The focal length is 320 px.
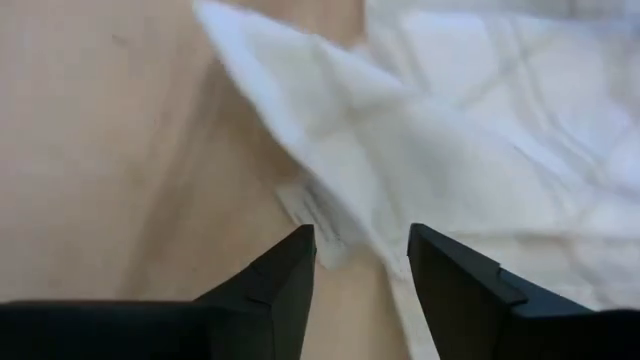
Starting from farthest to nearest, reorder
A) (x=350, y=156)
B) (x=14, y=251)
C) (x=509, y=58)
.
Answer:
1. (x=509, y=58)
2. (x=350, y=156)
3. (x=14, y=251)

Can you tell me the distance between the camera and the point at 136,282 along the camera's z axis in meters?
0.104

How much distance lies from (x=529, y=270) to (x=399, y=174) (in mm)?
97

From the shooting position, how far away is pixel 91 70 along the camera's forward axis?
0.102 m

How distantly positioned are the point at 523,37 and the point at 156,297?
21.2cm

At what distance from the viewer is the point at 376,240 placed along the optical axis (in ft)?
0.453

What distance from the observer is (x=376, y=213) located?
5.39 inches

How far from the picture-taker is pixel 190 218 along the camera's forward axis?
0.111 m

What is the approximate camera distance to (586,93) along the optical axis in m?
0.191

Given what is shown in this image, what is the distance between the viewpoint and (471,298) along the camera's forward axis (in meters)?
0.066

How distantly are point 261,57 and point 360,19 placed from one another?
0.062 meters

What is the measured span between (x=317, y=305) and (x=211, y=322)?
0.326ft

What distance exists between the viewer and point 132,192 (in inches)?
4.12

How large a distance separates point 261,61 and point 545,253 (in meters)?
0.172

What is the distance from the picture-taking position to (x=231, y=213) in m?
0.117

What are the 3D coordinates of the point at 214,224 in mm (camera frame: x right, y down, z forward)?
(-38, 15, 115)

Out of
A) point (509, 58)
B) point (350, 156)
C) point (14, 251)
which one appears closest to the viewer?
point (14, 251)

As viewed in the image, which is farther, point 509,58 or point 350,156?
point 509,58

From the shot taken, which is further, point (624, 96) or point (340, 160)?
point (624, 96)

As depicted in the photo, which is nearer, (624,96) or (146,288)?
(146,288)

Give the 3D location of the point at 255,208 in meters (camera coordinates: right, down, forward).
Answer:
(-0.025, 0.010, 0.121)

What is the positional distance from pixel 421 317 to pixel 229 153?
0.371ft

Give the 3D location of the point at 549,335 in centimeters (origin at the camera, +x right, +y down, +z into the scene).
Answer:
(3.2, 2.1, 4.5)
